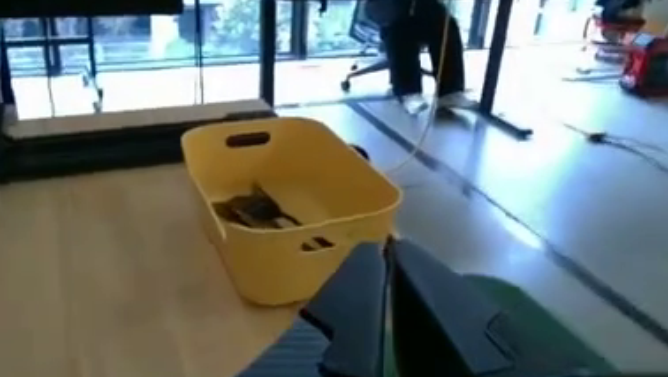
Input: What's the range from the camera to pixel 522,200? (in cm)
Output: 246.4
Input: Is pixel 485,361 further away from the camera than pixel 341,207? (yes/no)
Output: No
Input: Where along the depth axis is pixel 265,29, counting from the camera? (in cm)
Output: 252.1
